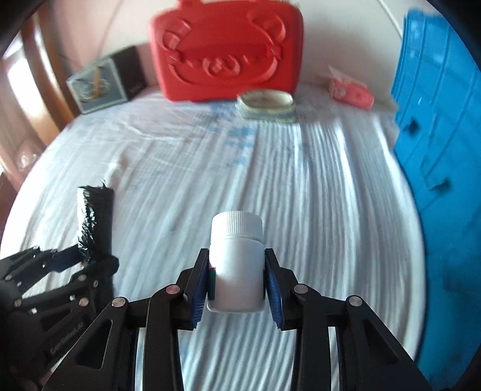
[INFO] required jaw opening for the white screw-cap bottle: 31 mm
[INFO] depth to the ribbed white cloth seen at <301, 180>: 227 mm
